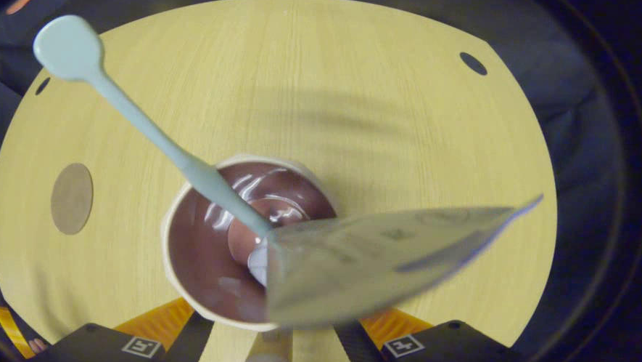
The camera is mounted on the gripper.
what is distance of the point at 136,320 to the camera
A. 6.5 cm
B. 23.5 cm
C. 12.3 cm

A. 6.5 cm

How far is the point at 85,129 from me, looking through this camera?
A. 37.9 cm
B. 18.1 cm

B. 18.1 cm

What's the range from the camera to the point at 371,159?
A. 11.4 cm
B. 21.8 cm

B. 21.8 cm

